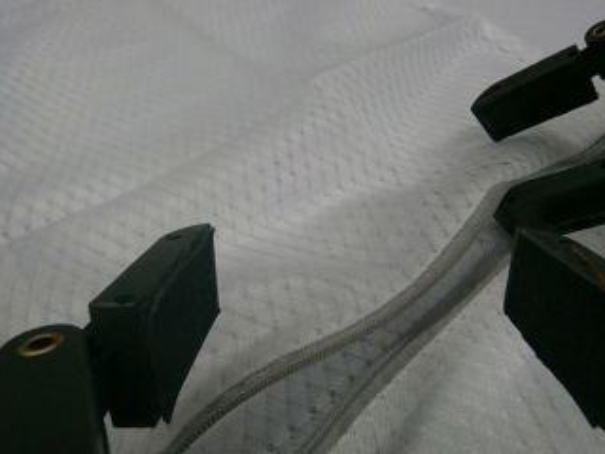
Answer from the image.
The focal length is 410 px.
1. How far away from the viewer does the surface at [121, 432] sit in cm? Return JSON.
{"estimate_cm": 9.8}
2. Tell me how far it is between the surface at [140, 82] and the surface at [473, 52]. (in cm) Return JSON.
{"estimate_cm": 18.4}
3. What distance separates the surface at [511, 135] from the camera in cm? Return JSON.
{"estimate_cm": 16.5}
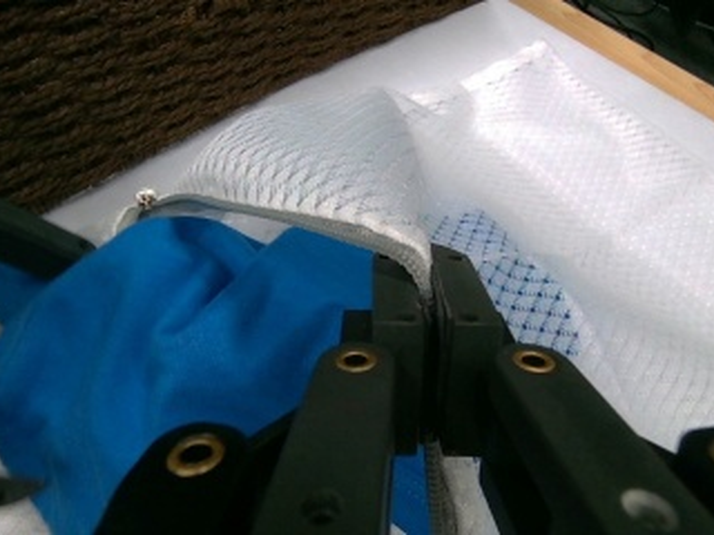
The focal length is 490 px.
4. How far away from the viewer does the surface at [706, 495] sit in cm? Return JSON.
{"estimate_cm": 5.3}
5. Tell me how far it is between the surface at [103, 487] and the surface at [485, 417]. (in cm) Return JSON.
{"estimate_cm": 9.7}
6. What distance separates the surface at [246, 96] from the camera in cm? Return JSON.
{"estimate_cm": 28.1}
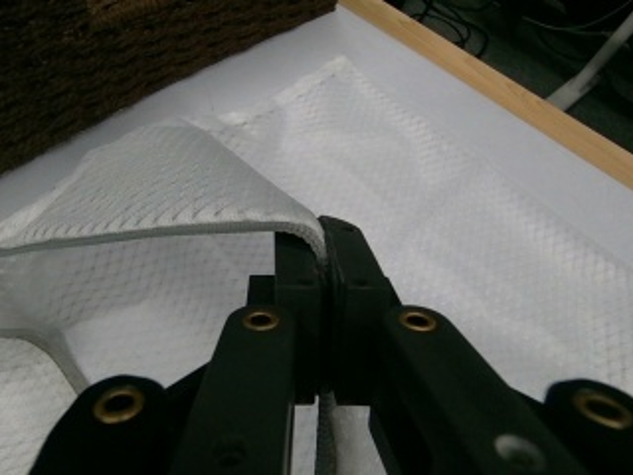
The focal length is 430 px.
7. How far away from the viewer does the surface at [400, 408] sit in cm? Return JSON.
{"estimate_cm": 7.1}
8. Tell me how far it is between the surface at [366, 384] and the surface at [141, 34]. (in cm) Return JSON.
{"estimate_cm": 25.5}
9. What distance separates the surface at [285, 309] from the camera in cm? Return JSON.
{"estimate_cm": 7.6}
